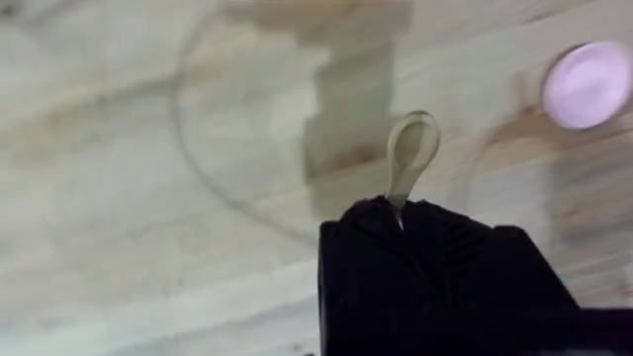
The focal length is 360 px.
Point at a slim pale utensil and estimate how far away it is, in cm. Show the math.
Pixel: (410, 148)
Edge pixels: (387, 148), (423, 170)
Span in pixels = √((423 − 387)² + (170 − 148)²) = 42 px
Real span ≈ 2.3 cm
Depth = focal length × real span ÷ span in pixels = 360 × 2.3 ÷ 42 = 19.7 cm
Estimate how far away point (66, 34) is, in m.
0.334
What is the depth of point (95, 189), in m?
0.382
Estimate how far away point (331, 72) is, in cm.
35.0
